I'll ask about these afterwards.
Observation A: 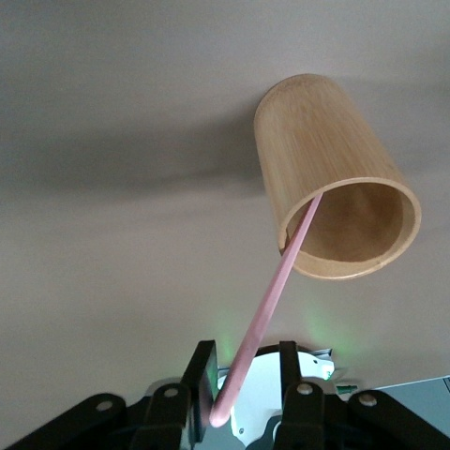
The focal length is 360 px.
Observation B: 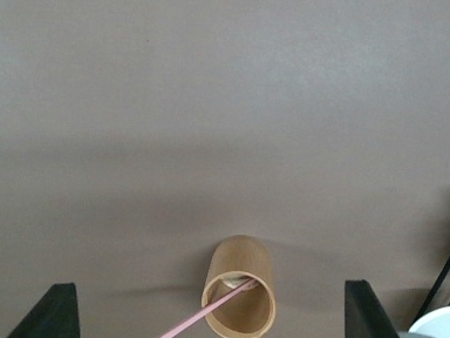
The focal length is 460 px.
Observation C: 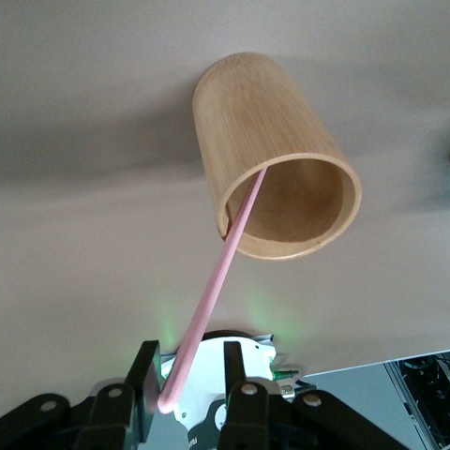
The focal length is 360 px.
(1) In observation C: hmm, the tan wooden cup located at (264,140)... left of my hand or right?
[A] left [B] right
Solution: B
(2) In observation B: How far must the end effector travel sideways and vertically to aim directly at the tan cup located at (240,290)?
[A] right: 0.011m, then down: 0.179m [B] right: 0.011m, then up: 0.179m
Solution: A
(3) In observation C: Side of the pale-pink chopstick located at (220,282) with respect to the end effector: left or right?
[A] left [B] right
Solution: B
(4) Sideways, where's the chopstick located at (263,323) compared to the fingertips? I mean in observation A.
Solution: right: 0.007m
